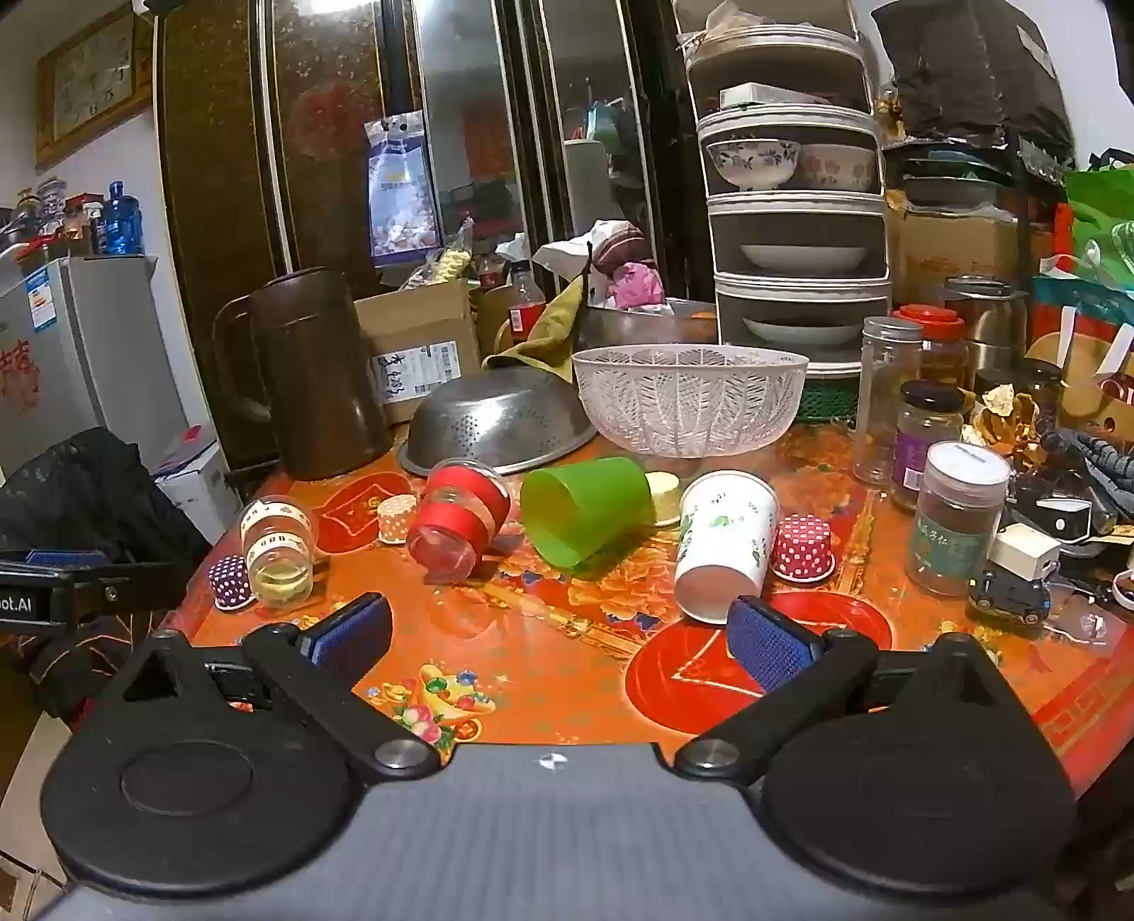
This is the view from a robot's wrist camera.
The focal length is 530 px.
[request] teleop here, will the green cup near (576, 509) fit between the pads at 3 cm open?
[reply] no
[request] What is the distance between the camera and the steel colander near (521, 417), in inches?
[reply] 22.5 in
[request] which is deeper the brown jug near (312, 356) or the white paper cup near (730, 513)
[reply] the brown jug
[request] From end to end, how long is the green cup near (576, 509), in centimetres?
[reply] 9.7 cm
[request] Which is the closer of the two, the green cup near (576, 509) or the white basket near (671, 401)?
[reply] the green cup
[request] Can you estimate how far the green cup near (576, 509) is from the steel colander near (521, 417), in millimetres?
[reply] 243 mm
